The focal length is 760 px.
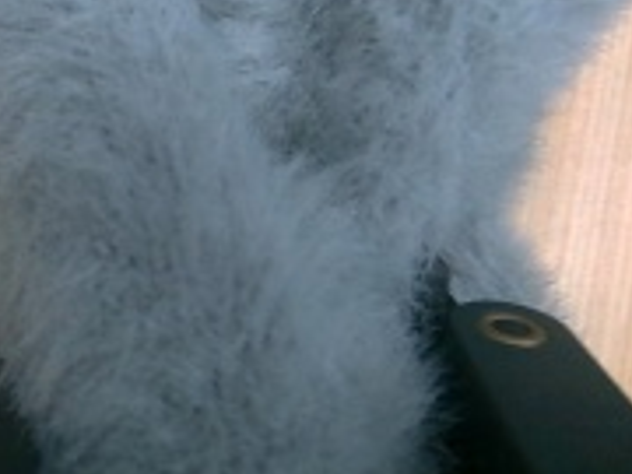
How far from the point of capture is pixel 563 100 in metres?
0.15

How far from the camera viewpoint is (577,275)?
151 mm

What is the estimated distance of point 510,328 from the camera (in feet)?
0.29

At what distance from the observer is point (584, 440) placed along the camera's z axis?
6.8 cm

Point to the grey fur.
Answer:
(229, 124)
